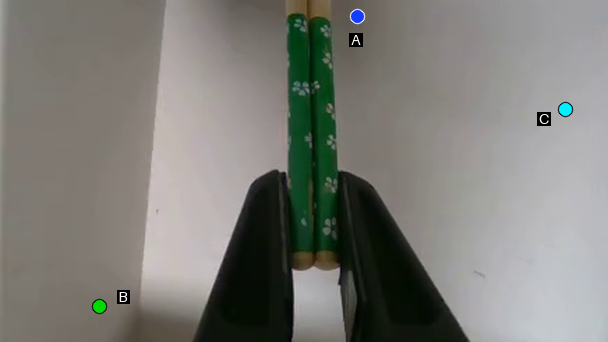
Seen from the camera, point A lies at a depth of 27 centimetres.
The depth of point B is 24 centimetres.
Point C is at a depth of 27 centimetres.
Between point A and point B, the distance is 22 centimetres.
